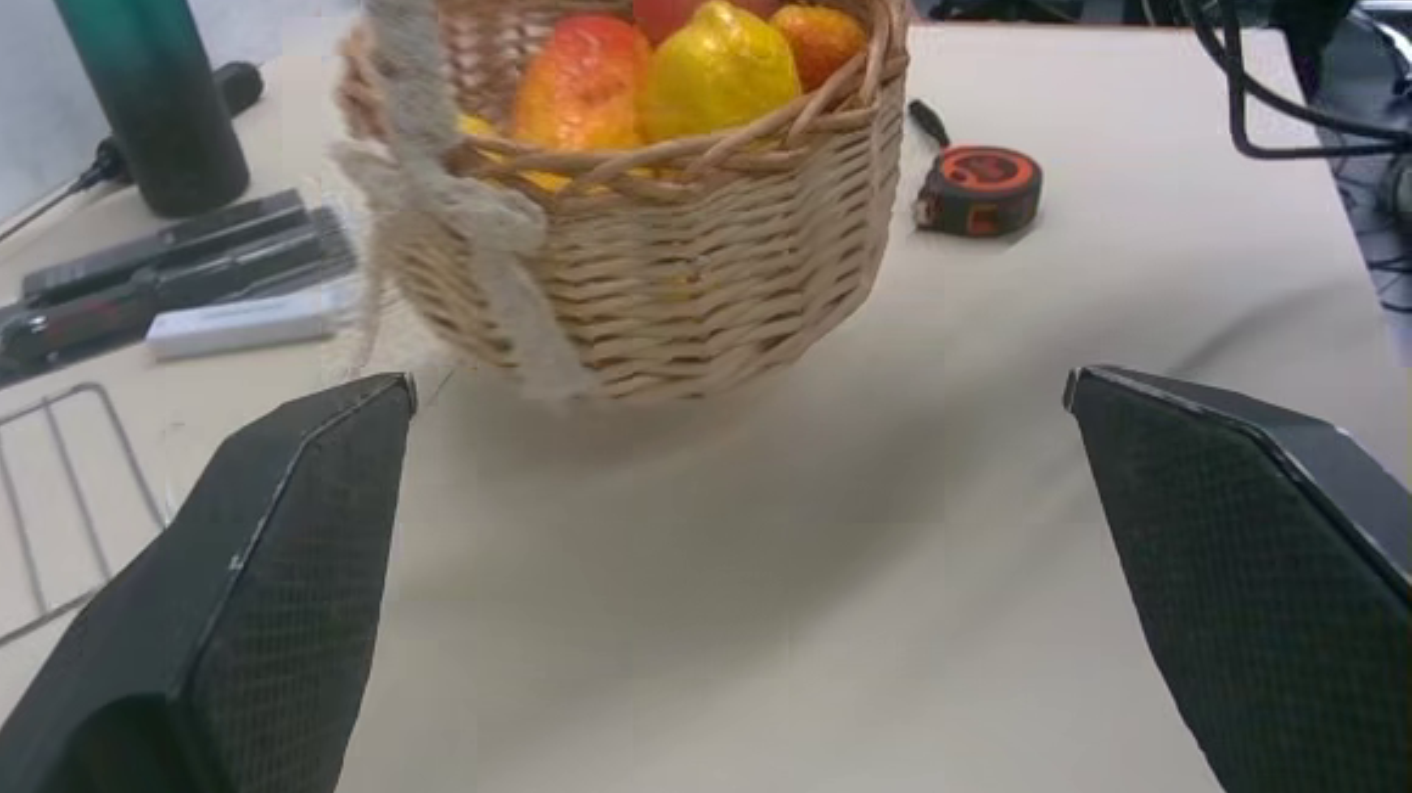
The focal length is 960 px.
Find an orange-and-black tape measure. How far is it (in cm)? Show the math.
Location: (982, 193)
Opposite edges: (931, 169), (1040, 169)
Span in the image = 1040 − 931 = 109 px
Actual span ≈ 5.5 cm
Distance from the camera = focal length × actual span / span in the image = 960 × 5.5 / 109 = 48.4 cm
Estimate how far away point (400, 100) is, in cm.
23.0
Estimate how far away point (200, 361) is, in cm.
48.4
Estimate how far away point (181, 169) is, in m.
0.590
